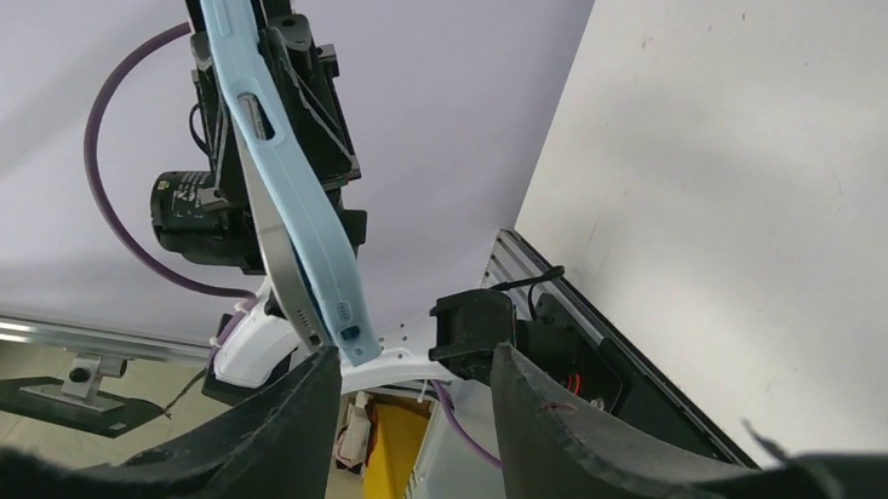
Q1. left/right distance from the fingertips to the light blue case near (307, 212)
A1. left: 27 millimeters

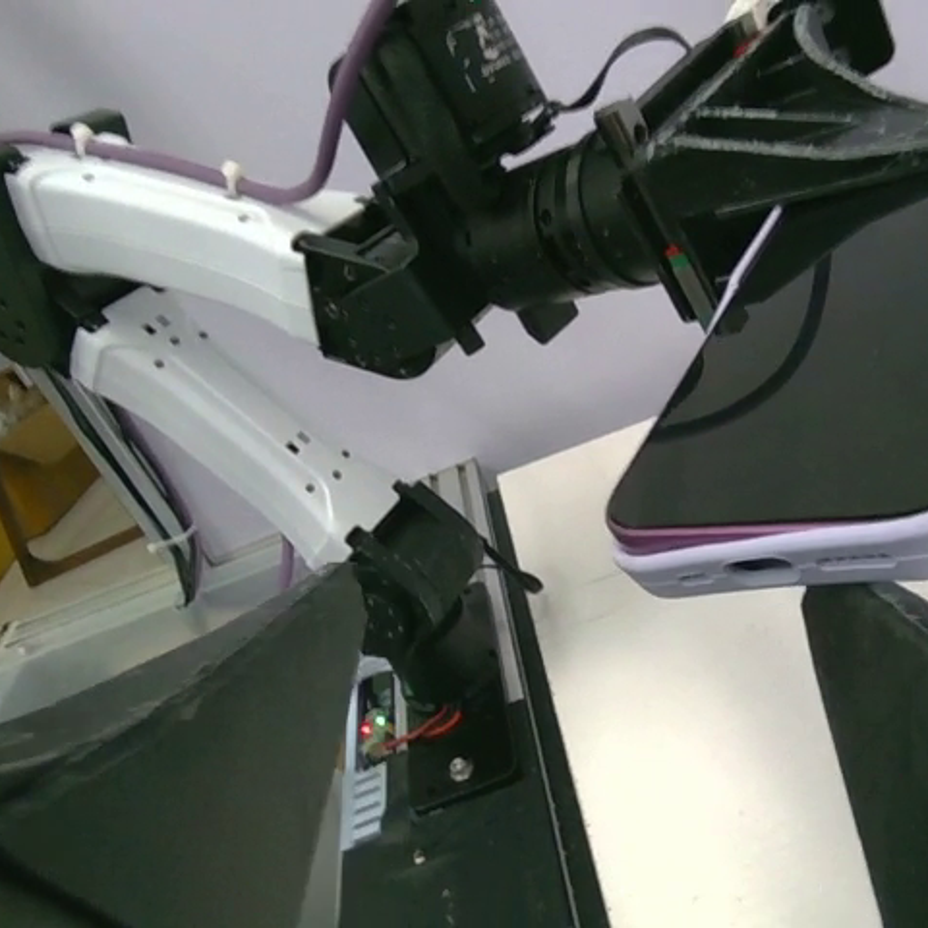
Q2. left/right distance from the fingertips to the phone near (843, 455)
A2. right: 42 millimeters

